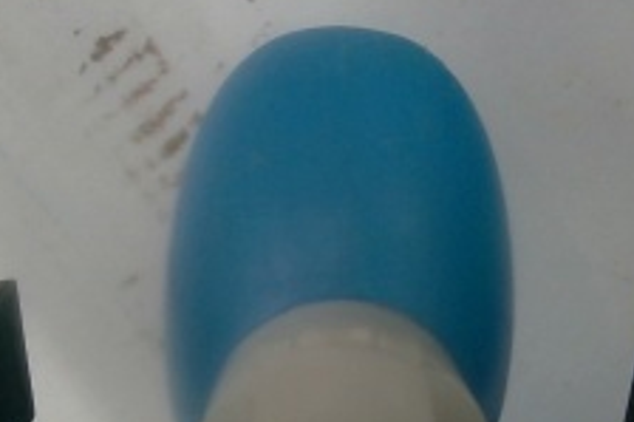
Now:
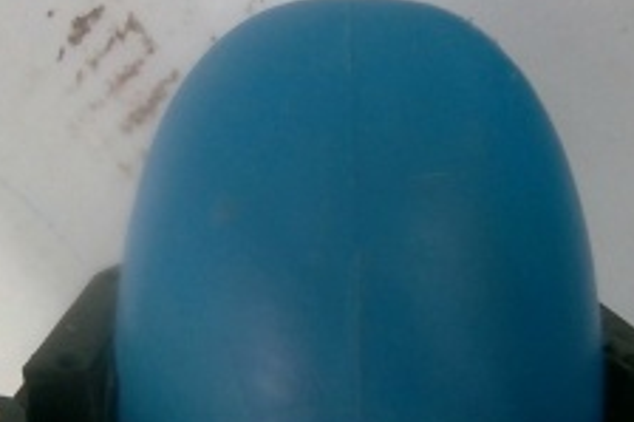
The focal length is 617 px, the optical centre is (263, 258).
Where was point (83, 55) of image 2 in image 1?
[103, 70]
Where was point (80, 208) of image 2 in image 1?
[86, 207]
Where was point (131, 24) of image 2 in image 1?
[149, 47]
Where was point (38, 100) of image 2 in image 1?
[57, 107]
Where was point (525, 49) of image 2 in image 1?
[486, 94]
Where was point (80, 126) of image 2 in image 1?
[94, 133]
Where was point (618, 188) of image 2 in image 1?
[560, 218]
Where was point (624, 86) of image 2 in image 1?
[566, 131]
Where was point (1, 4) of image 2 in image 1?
[33, 20]
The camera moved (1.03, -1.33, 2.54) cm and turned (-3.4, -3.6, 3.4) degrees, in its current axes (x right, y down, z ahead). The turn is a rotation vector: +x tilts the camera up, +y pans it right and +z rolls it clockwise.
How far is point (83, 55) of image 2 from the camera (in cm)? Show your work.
Match in image 1: (103, 70)
Lens distortion: small
Corrected for the turn = (103, 70) rotated by (3.4, 3.6, -3.4) degrees = (129, 41)
Shift in x = 129 - 83 = 46 px
Pixels from centre = 129 - 263 = -134 px
Depth = (focal length * move right - pixels from centre * move ahead) / shift = (617 * 1.03 - (-134) * 2.54) / 46 = (635.51 - (-340.36)) / 46 = 975.87 / 46 = 21.2 cm
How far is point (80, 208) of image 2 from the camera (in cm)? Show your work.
Match in image 1: (86, 207)
Lens distortion: small
Corrected for the turn = (86, 207) rotated by (3.4, 3.6, -3.4) degrees = (123, 180)
Shift in x = 123 - 80 = 43 px
Pixels from centre = 123 - 263 = -140 px
Depth = (focal length * move right - pixels from centre * move ahead) / shift = (617 * 1.03 - (-140) * 2.54) / 43 = (635.51 - (-355.6)) / 43 = 991.11 / 43 = 23.0 cm
